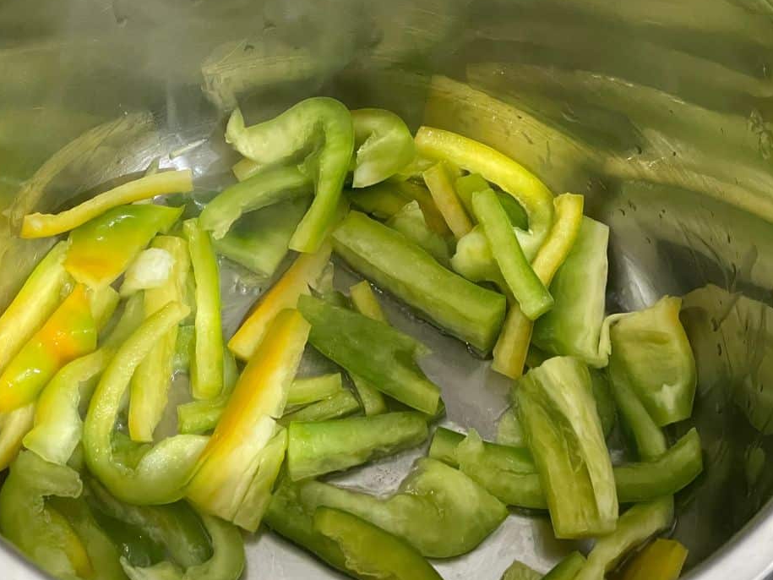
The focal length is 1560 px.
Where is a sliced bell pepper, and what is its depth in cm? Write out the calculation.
Position in the image: (251, 429)
Opposite edges: (220, 517), (293, 310)
Apparent span = √((293 - 220)² + (517 - 310)²) = 219 px
True span ≈ 5.4 cm
Depth = focal length · true span / apparent span = 1560 · 5.4 / 219 = 38.5 cm
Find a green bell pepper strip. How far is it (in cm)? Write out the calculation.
Position in the image: (525, 483)
Opposite edges: (428, 454), (702, 473)
Apparent span = √((702 - 428)² + (473 - 454)²) = 275 px
True span ≈ 6.9 cm
Depth = focal length · true span / apparent span = 1560 · 6.9 / 275 = 39.1 cm
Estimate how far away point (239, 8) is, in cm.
42.2
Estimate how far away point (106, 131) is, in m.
0.435
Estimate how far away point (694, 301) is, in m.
0.421
